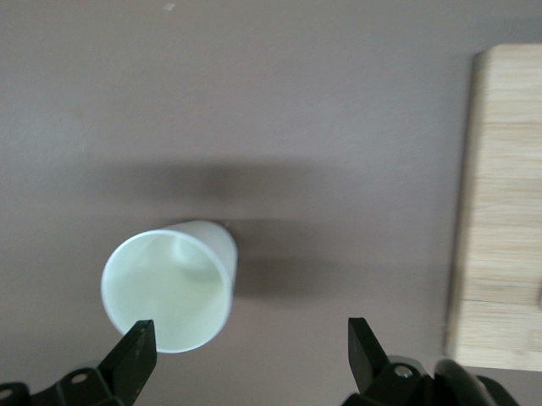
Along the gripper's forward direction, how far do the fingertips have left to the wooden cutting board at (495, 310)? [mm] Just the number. 78
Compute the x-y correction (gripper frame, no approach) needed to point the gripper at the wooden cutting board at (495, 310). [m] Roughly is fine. right 0.18, down 0.03
